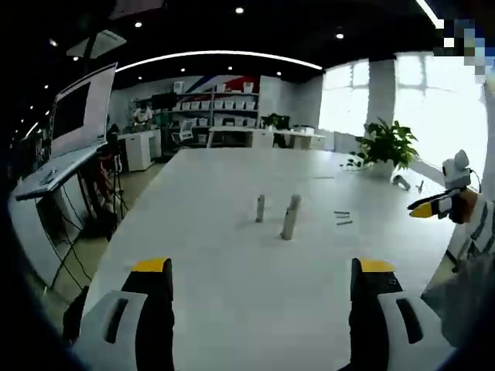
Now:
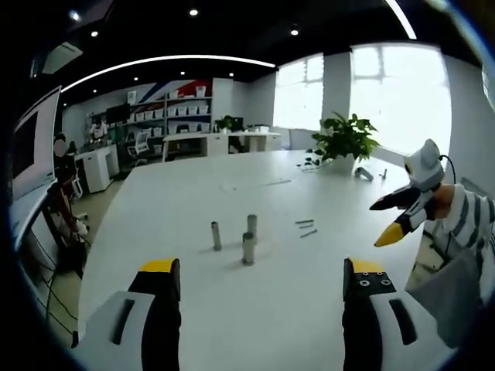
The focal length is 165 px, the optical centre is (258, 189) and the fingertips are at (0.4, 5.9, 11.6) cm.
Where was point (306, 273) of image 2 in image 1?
[338, 256]
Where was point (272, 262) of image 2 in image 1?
[309, 241]
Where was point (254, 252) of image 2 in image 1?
[293, 230]
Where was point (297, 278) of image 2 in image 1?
[329, 258]
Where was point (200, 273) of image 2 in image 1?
[239, 239]
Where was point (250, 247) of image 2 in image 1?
[291, 224]
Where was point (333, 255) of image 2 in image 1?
[365, 245]
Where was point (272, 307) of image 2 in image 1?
[303, 279]
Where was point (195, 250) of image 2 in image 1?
[235, 221]
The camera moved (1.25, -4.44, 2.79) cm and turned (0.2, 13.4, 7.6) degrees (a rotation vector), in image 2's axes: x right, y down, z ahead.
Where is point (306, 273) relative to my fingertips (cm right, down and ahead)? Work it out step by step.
Same point in image 1: (338, 256)
Lens distortion: too large to triangulate
Estimated depth: about 25.9 cm
Right of the camera: about 8.6 cm
Down from the camera: about 15.2 cm
From the fingertips = (right, down, depth) - fingertips = (8.6, 15.2, 25.9) - (0.4, 5.9, 11.6) = (8.2, 9.3, 14.3) cm
Is that point where the fingertips would close? no
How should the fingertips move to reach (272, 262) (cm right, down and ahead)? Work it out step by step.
Same point in image 1: (309, 241)
Lens distortion: too large to triangulate
Estimated depth: about 28.7 cm
Right of the camera: about 2.6 cm
Down from the camera: about 13.7 cm
From the fingertips = (right, down, depth) - fingertips = (2.6, 13.7, 28.7) - (0.4, 5.9, 11.6) = (2.2, 7.8, 17.1) cm
Is that point where the fingertips would close? no
